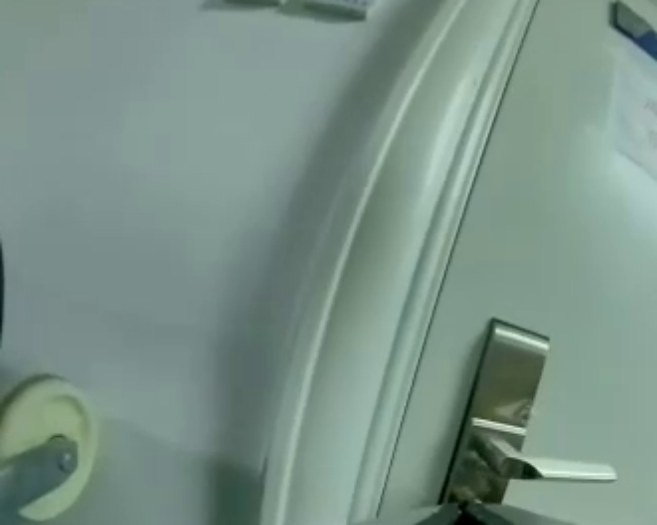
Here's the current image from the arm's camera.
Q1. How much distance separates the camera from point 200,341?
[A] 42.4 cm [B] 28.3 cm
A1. B

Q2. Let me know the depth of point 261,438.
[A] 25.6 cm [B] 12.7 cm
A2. A

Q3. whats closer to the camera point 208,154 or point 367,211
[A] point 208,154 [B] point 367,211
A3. B

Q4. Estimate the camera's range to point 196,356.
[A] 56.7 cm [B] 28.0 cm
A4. B

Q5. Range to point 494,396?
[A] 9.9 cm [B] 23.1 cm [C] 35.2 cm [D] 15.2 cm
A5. B

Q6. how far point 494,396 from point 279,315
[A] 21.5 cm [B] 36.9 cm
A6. A

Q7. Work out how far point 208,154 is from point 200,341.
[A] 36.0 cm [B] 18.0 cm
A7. B

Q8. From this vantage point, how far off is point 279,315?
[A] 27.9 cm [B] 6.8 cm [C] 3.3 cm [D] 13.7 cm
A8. A

